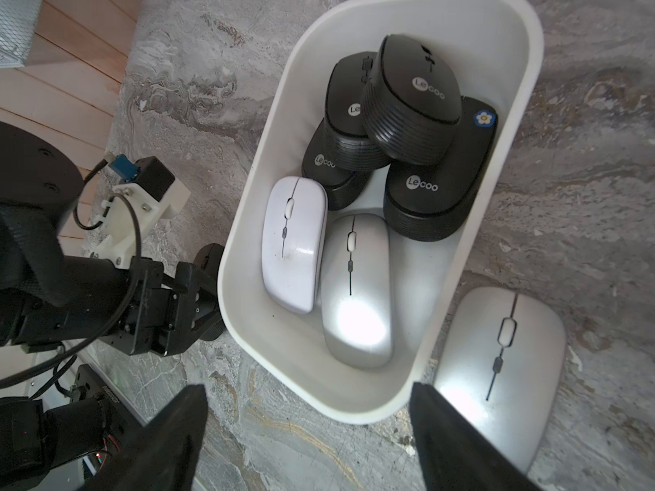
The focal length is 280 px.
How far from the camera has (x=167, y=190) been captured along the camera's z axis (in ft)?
0.75

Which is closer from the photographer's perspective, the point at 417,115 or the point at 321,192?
the point at 417,115

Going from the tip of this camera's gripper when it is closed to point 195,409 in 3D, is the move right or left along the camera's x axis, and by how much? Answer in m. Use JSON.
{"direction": "left", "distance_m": 0.036}

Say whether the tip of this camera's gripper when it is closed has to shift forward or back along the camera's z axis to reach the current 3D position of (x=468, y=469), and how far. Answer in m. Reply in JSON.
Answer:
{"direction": "back", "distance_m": 0.030}

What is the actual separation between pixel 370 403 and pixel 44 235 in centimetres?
19.8

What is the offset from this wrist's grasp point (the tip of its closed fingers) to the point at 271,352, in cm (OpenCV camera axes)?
(-3.6, 2.4, 10.5)

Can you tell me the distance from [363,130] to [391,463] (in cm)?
22.6

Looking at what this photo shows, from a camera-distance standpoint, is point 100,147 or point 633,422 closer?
point 633,422

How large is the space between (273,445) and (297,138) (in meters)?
0.26

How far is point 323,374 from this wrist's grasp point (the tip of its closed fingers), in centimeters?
10.6

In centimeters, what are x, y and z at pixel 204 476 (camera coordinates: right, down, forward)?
(-13.2, 22.9, 28.7)

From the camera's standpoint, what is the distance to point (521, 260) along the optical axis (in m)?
0.19

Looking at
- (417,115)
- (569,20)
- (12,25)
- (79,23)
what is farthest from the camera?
(79,23)

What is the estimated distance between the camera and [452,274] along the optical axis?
145mm

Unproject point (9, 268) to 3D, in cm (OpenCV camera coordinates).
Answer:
(-16.9, 1.1, 13.5)

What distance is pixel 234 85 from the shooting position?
341 millimetres

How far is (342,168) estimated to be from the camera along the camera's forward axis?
0.726 feet

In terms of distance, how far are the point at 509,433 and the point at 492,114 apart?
179mm

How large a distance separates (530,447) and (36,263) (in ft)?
0.94

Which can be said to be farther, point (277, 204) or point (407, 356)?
point (277, 204)

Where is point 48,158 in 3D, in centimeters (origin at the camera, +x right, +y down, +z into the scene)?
(-15.5, -4.5, 14.2)

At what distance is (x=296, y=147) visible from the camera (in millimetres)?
239

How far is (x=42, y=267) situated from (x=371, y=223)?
207 millimetres

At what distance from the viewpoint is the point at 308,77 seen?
229 mm

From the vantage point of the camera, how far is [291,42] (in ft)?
1.00

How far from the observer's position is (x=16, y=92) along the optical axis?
1.358 feet

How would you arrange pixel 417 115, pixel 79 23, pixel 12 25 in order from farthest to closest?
pixel 79 23
pixel 12 25
pixel 417 115
